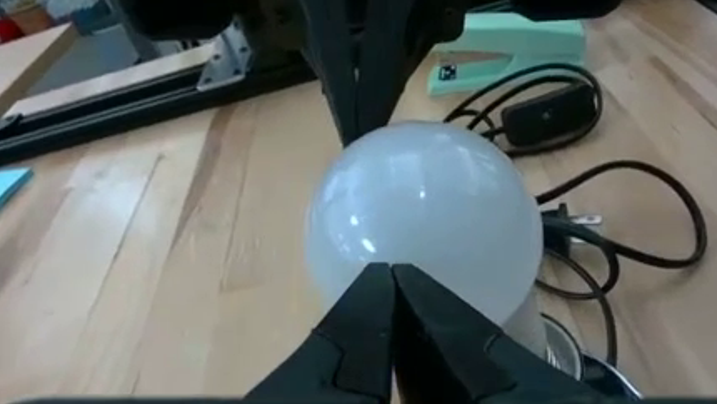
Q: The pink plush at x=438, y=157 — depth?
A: I can't find the pink plush in this picture.
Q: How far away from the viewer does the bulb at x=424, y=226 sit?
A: Around 113 mm
